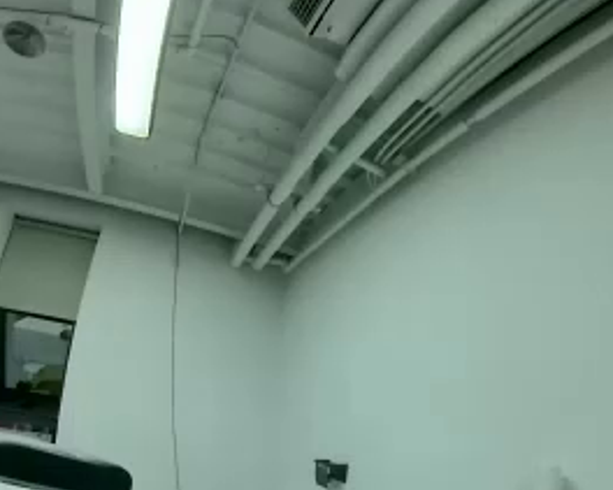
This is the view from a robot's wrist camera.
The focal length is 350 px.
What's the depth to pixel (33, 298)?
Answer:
Approximately 209 centimeters
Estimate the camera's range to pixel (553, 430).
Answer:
Approximately 70 centimeters
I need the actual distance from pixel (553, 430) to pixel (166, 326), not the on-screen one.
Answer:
Approximately 236 centimeters
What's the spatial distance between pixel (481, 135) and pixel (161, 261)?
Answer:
Approximately 220 centimeters
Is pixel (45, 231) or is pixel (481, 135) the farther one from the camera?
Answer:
Pixel (45, 231)
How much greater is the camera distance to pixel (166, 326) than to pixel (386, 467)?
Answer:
Approximately 120 centimeters
